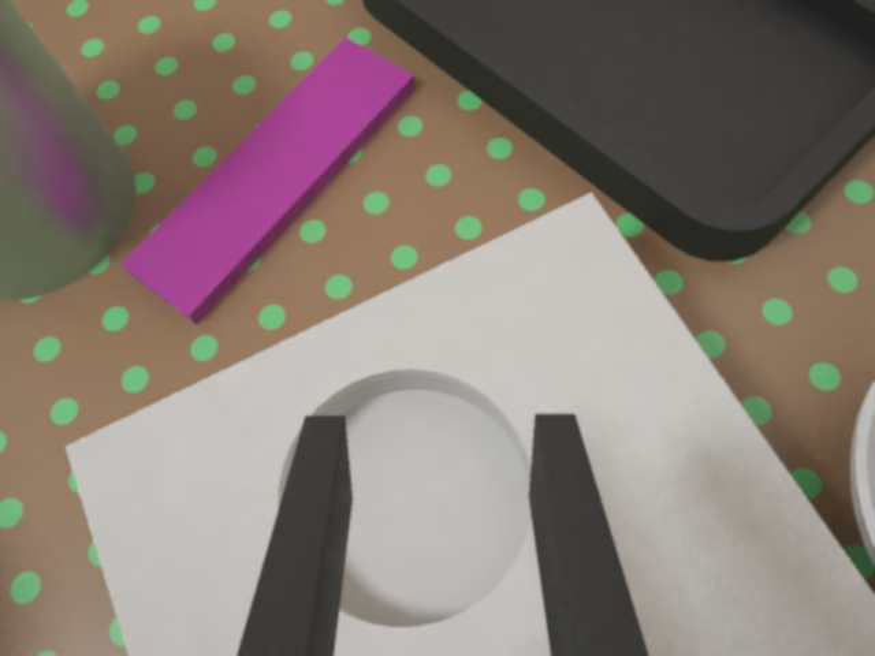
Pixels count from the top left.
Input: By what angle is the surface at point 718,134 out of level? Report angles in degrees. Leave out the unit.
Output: 0
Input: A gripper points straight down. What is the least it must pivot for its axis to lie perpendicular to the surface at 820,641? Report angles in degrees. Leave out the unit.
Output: 0
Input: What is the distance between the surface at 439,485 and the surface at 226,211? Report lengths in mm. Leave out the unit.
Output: 108
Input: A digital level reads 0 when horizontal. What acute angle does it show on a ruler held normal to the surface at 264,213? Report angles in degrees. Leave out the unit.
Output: 90
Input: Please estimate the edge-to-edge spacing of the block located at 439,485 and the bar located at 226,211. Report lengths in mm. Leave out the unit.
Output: 34
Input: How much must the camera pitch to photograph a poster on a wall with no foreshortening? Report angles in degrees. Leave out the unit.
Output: 66
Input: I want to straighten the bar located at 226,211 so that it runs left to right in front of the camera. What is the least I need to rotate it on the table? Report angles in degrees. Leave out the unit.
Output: 52
